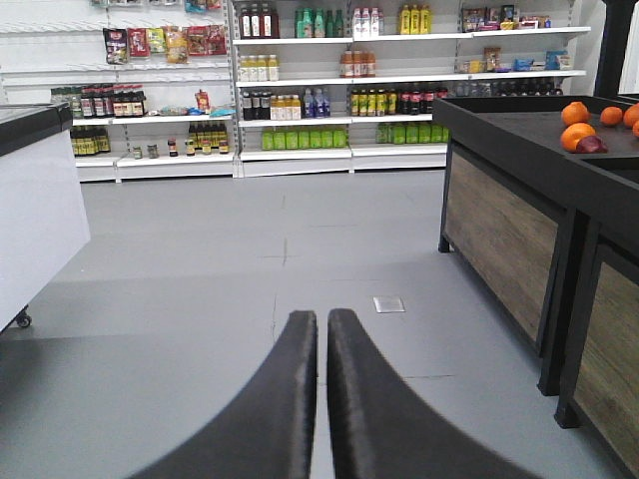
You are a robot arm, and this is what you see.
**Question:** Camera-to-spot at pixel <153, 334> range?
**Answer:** Along the camera's viewing axis, the spot at pixel <153, 334> is 1.9 m out.

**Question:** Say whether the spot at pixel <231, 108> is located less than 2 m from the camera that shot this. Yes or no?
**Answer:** No.

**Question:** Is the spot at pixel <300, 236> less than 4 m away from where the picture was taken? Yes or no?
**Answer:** Yes.

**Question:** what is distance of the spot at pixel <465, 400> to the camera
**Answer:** The estimated depth of the spot at pixel <465, 400> from the camera is 1.5 m.

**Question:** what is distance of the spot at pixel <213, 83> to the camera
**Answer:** Measured from the camera, the spot at pixel <213, 83> is 4.0 m away.

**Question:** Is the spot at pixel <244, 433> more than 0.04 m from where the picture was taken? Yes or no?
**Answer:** Yes.

